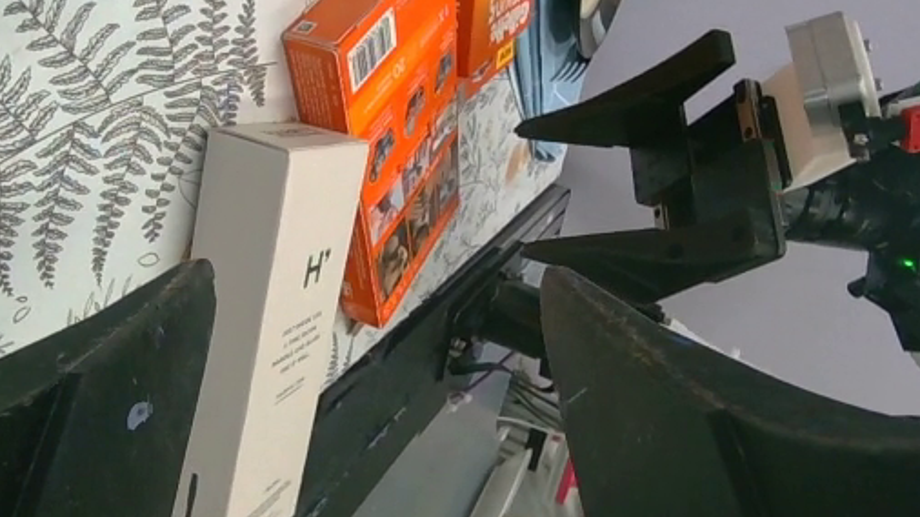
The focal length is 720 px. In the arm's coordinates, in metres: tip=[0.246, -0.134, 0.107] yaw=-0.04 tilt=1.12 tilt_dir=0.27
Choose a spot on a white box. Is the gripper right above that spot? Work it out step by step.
White box: pixel (280, 184)
Going straight down, the gripper lands at: (57, 169)
Error right in the image ≈ 0.050 m
Error up in the image ≈ -0.024 m
Image right, in the arm's axes = (cos(yaw), sin(yaw)) = (cos(-0.04), sin(-0.04)) = (0.999, -0.040)
Image up, in the arm's axes = (-sin(yaw), cos(yaw)) = (0.040, 0.999)
Move = error right * image right + error up * image up = 0.050 * (0.999, -0.040) + (-0.024) * (0.040, 0.999) = (0.049, -0.026) m
Goal = tip + move = (0.246, -0.134) + (0.049, -0.026) = (0.295, -0.160) m
Length of the move = sqrt(0.049^2 + (-0.026)^2) = 0.055 m
Lined up (within 0.02 m)? 0.055 >= 0.02, so no
